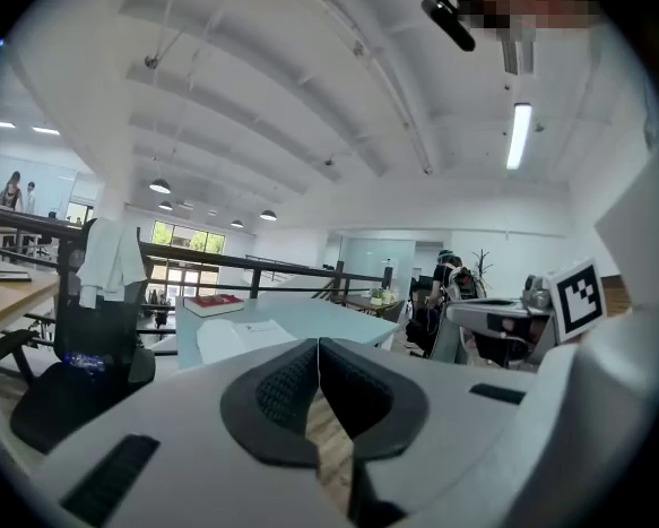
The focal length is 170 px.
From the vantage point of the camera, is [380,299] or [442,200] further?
[442,200]

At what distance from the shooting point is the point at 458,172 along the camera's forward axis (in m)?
3.042

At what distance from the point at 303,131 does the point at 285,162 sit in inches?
53.95

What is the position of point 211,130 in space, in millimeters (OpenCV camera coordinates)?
(-2690, -3111, 2787)

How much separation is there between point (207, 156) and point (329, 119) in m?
3.576

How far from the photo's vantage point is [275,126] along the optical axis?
2.936 meters

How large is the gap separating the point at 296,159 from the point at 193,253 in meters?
4.215

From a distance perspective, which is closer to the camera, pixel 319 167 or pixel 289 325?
pixel 289 325

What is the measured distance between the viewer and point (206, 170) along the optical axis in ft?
13.370

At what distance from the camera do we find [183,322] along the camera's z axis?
0.525 meters

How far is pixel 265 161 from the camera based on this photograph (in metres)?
4.217

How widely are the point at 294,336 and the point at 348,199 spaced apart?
15.544 feet

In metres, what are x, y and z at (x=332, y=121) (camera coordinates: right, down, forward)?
(0.096, -2.570, 2.526)

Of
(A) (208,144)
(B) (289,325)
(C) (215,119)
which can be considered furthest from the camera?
(A) (208,144)

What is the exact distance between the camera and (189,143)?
2796 millimetres

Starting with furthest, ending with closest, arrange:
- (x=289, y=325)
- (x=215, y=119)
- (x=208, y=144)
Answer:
1. (x=208, y=144)
2. (x=215, y=119)
3. (x=289, y=325)

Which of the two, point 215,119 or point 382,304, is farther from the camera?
point 215,119

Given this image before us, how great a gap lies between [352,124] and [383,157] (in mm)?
1214

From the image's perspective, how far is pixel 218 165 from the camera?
13.205ft

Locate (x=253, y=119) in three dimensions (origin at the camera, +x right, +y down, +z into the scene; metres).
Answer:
(-1.535, -3.019, 2.672)

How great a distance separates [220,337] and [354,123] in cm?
371.9

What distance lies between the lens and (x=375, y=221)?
14.022 feet

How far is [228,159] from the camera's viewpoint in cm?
369.3
